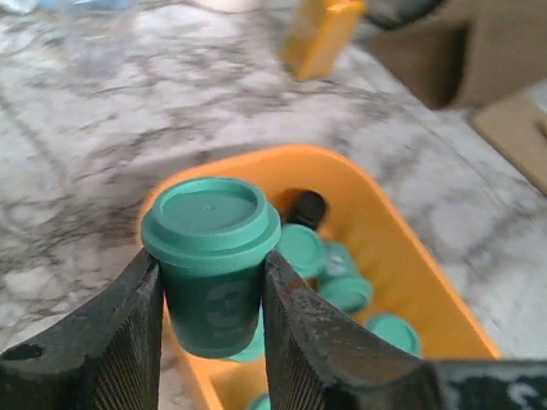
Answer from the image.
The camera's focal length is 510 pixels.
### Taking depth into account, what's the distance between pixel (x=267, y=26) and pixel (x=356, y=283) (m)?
It's about 0.299 m.

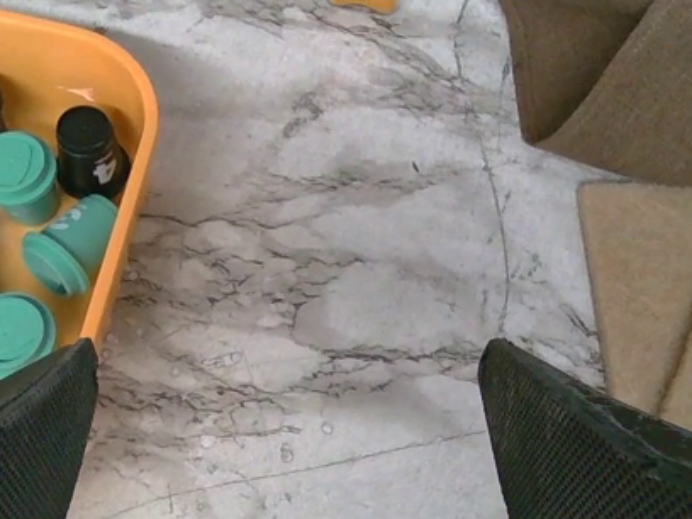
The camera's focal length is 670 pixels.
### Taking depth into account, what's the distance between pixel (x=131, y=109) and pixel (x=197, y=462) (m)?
It's about 0.164 m.

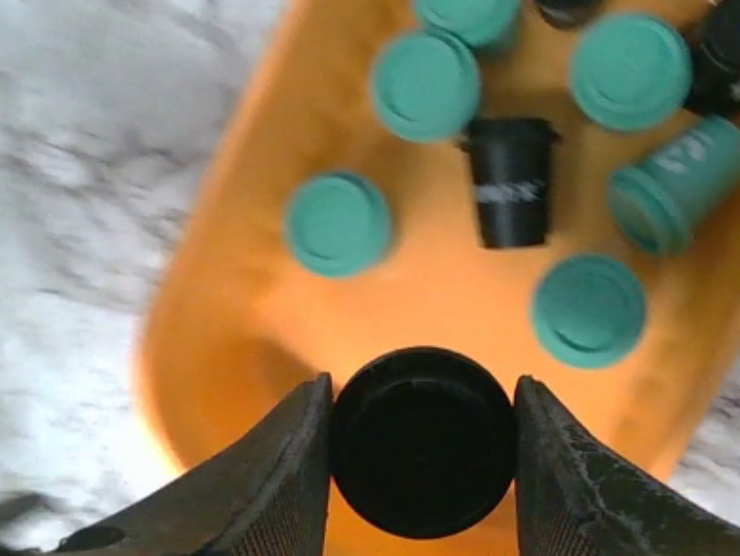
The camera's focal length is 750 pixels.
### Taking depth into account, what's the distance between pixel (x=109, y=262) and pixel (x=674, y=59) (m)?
It's about 0.235 m.

